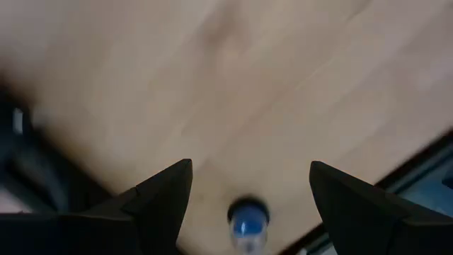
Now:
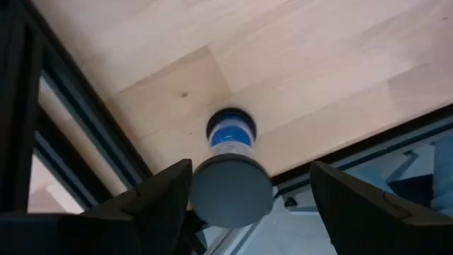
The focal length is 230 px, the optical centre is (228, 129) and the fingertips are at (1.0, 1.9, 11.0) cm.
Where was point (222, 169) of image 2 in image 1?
out of view
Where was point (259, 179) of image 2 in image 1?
out of view
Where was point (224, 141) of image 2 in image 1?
[241, 236]
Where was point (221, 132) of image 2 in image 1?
[240, 226]
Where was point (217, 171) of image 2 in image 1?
out of view
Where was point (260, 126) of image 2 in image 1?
[271, 205]
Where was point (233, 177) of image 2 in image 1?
out of view
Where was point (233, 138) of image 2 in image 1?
[248, 230]
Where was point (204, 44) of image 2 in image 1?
[205, 159]
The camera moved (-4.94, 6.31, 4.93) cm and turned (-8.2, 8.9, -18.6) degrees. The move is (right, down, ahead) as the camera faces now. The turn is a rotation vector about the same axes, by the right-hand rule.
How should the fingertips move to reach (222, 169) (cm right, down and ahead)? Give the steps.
Same point in image 1: out of view, so can't triangulate
Depth by eye ≈ 12.1 cm
Right of the camera = (x − centre x) × depth ÷ focal length = (222 − 228) × 12.1 ÷ 230 = -0.3 cm
Down from the camera = (y − centre y) × depth ÷ focal length = (169 − 129) × 12.1 ÷ 230 = 2.1 cm
From the fingertips = (right, down, depth) − fingertips = (-0.3, 2.1, 12.1) − (1.0, 1.9, 11.0) = (-1.3, 0.2, 1.1) cm
Would the fingertips close on that exact spot? maybe
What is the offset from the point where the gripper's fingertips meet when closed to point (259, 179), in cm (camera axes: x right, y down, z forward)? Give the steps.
Same point in image 1: out of view, so can't triangulate
Depth by eye ≈ 12.2 cm
Right of the camera = (x − centre x) × depth ÷ focal length = (259 − 228) × 12.2 ÷ 230 = 1.6 cm
Down from the camera = (y − centre y) × depth ÷ focal length = (179 − 129) × 12.2 ÷ 230 = 2.7 cm
From the fingertips = (right, down, depth) − fingertips = (1.6, 2.7, 12.2) − (1.0, 1.9, 11.0) = (0.6, 0.8, 1.2) cm
Would the fingertips close on that exact spot? maybe
